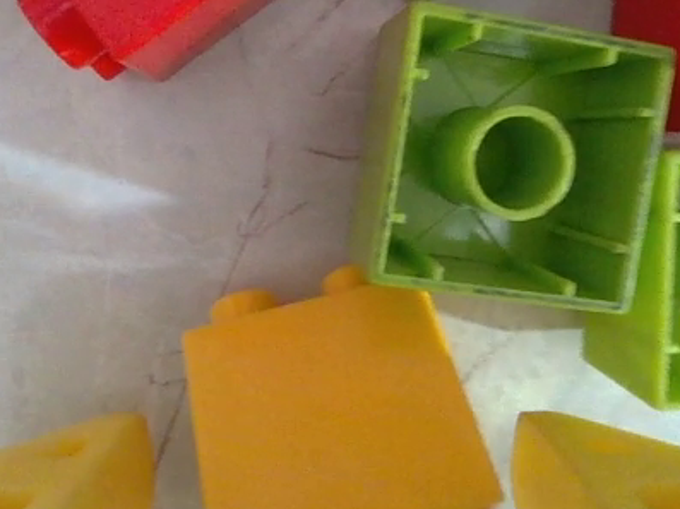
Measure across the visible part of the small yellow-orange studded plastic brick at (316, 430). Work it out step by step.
True span ≈ 3.1 cm
Opposite edges: (197, 465), (463, 389)
Span in the image = √((463 - 197)² + (465 - 389)²) = 277 px
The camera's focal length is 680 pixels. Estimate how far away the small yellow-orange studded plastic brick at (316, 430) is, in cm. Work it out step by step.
Depth = focal length · true span / span in the image = 680 · 3.1 / 277 = 7.6 cm
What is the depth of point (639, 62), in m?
0.080
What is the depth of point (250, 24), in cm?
9.3
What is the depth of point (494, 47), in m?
0.086
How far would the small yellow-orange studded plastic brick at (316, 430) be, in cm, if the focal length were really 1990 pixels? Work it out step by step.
Depth = focal length · true span / span in the image = 1990 · 3.1 / 277 = 22.3 cm
